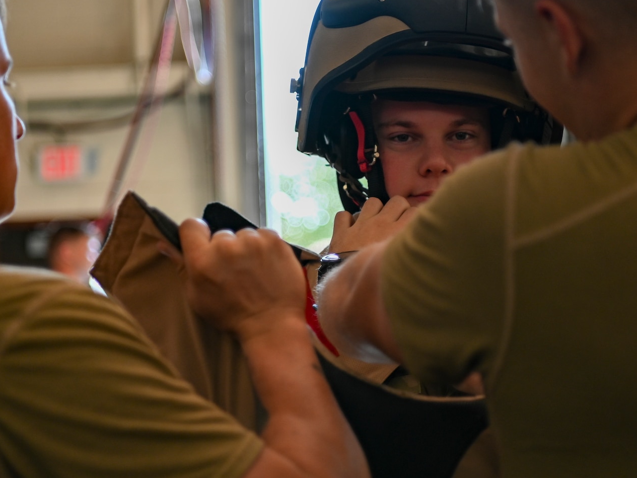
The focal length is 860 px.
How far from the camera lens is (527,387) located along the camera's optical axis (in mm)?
842

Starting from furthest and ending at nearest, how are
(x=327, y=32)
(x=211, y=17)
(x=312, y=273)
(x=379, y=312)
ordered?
(x=211, y=17), (x=327, y=32), (x=312, y=273), (x=379, y=312)

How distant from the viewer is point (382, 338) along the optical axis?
0.96m

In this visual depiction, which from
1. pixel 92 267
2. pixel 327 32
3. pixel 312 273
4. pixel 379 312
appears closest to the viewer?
pixel 379 312

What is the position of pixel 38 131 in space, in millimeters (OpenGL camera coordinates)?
(-1876, 720, -5779)

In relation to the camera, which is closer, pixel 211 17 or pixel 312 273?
pixel 312 273

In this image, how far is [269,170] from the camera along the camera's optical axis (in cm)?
551

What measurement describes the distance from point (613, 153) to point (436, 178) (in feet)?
3.39

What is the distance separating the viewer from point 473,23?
178cm

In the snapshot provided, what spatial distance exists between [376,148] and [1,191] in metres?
0.98

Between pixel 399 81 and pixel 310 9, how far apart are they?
128 inches

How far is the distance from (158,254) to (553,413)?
2.12ft

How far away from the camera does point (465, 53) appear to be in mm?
1818

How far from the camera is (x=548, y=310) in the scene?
82 cm

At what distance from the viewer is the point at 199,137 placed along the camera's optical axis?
567 centimetres

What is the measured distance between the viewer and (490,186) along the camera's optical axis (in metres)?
0.84

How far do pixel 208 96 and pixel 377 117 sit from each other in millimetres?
3779

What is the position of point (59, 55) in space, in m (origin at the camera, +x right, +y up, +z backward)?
(-1.76, 1.24, -5.84)

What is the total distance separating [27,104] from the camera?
5.72 metres

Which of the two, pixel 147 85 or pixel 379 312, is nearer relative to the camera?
pixel 379 312

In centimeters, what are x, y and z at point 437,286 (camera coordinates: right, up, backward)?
(12, -5, -86)

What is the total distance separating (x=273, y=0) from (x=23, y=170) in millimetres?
2015

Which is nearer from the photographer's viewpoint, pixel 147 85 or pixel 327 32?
pixel 327 32
